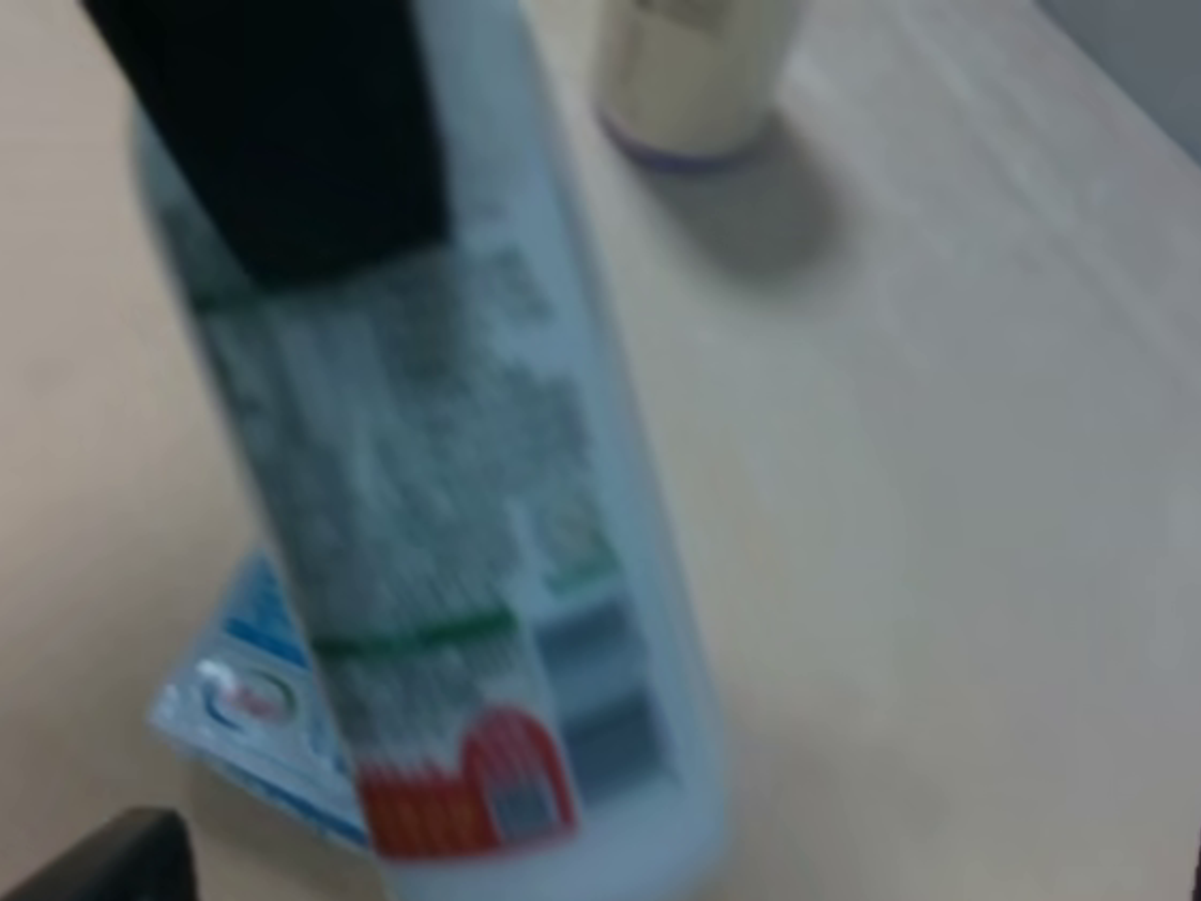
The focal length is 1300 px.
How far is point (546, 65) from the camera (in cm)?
49.6
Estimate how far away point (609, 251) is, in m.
0.463
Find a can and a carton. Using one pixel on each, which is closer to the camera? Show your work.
Can: at (688, 73), depth ≈ 45.5 cm
Carton: at (238, 694), depth ≈ 33.0 cm
Comparison: 33.0 < 45.5
Closer to the camera: carton
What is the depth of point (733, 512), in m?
0.424
